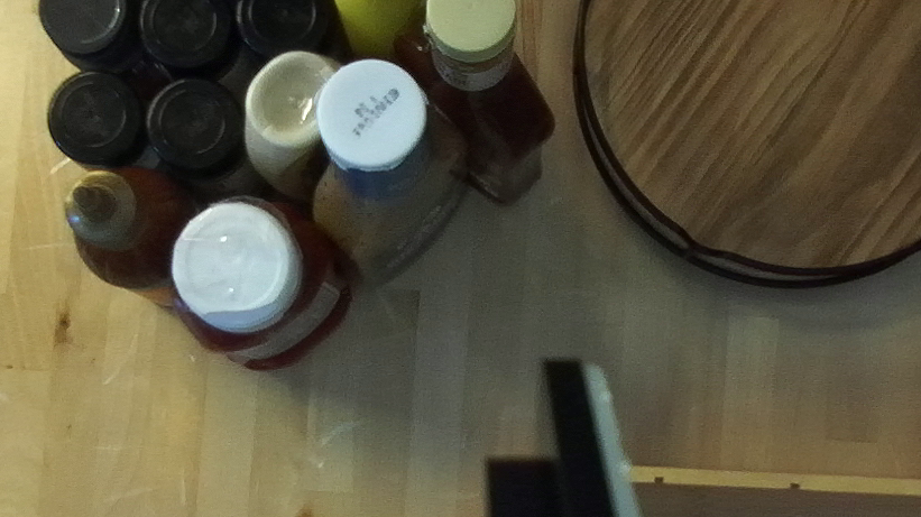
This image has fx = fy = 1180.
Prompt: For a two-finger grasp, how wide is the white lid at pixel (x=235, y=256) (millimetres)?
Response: About 55 mm.

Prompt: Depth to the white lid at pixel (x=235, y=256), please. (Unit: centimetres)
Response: About 49 cm.

